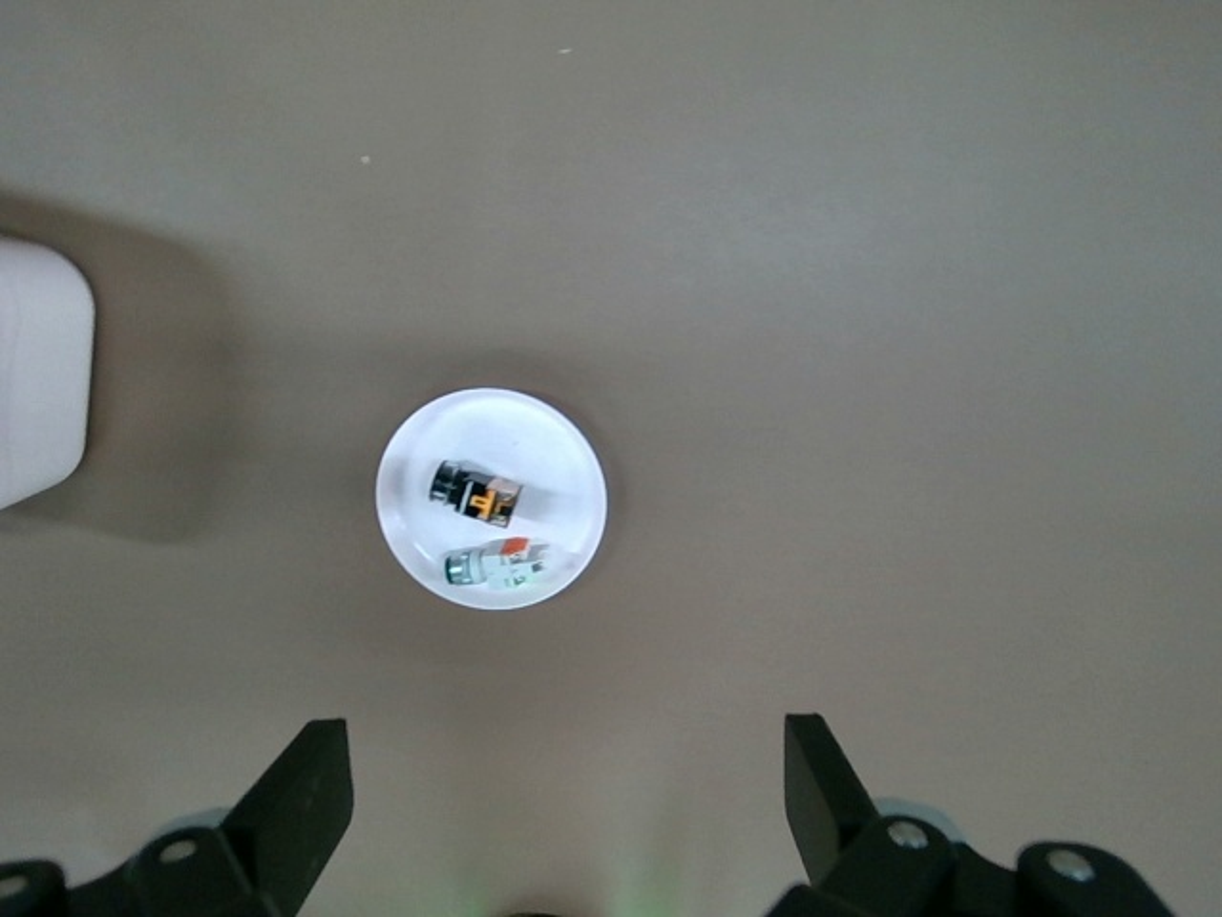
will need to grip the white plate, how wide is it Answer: 0.184 m
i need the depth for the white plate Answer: 0.587 m
